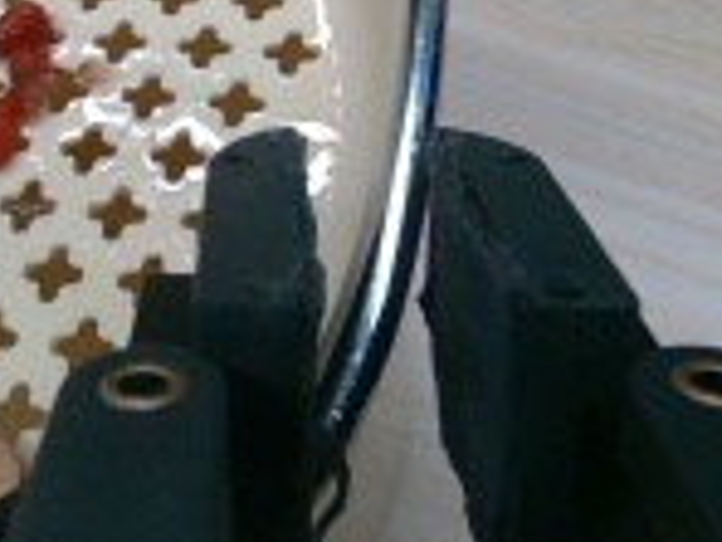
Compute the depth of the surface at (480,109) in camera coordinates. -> 26.5 cm
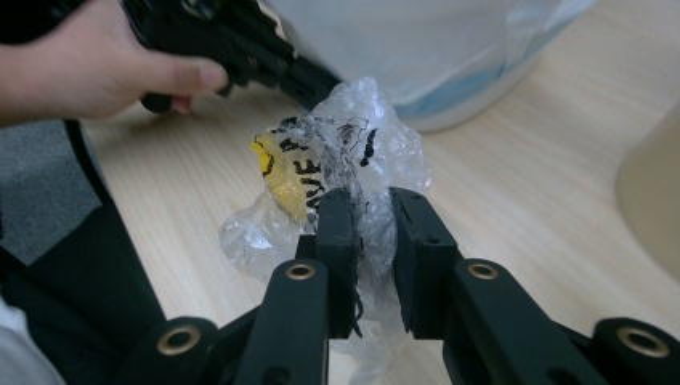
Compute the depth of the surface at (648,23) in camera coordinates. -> 29.6 cm
